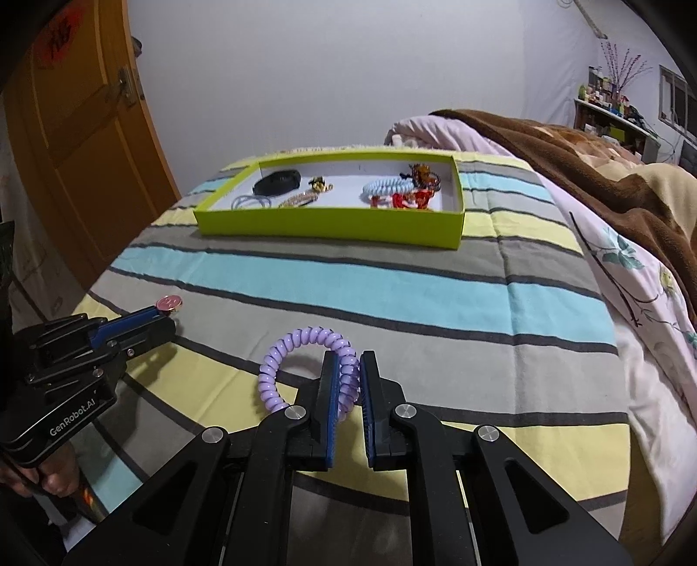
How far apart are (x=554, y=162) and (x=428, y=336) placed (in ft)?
1.907

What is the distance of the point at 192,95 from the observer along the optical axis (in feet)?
2.794

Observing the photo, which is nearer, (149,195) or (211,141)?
(149,195)

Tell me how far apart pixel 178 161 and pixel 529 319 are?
1524mm

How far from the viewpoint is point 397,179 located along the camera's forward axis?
0.279 m

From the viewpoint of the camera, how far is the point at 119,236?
0.926m

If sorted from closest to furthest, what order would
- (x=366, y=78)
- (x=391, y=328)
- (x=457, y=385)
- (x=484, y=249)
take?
(x=457, y=385) → (x=391, y=328) → (x=484, y=249) → (x=366, y=78)

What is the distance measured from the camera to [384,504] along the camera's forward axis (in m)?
0.093

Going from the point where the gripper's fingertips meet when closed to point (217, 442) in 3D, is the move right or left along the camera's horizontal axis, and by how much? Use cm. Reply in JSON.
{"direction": "left", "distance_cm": 3.8}

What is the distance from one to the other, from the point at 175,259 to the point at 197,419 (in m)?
0.198

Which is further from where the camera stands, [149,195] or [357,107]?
[357,107]

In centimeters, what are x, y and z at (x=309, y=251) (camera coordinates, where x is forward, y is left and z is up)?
(22.6, 3.2, 3.5)

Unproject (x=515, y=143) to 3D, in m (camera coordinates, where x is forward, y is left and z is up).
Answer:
(0.447, -0.383, 0.336)

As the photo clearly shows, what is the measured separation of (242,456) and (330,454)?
25mm

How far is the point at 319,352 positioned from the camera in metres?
0.157

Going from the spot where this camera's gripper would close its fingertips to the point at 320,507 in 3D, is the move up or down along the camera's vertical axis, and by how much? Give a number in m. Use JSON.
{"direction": "down", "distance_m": 0.063}

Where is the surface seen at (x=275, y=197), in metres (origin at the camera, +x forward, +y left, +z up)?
(0.310, 0.089, 0.119)

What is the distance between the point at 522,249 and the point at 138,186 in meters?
1.243

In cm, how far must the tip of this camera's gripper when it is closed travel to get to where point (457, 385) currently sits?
6.0

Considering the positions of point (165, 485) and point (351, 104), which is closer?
point (165, 485)

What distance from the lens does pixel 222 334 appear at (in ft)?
0.578

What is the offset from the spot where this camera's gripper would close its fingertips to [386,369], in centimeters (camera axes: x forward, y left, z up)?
(1.5, -2.1, -0.7)

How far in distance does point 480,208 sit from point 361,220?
13.4 centimetres

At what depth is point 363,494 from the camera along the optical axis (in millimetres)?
98

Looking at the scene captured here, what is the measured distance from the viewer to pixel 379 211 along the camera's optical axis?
19.8cm

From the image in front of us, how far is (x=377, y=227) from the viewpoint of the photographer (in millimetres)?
209

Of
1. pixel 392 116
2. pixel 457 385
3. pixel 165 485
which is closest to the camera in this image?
pixel 165 485
